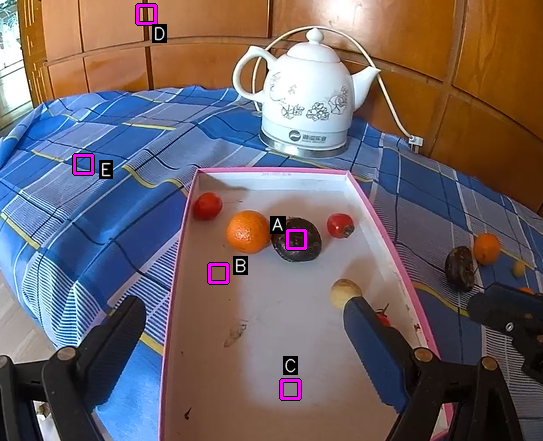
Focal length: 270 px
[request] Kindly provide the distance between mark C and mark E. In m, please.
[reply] 0.434
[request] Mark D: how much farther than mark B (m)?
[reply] 0.288
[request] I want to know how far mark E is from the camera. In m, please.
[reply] 0.352
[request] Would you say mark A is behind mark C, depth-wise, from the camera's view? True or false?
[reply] true
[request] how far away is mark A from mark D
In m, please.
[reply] 0.750
